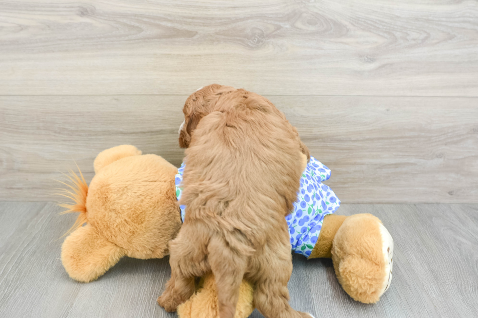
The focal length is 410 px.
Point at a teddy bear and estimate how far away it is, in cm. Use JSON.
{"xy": [158, 215], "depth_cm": 48.1}
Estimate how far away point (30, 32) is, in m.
0.552
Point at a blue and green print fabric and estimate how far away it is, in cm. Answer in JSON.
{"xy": [303, 206], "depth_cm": 48.6}
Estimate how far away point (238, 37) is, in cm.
55.3
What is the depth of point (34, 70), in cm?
57.1
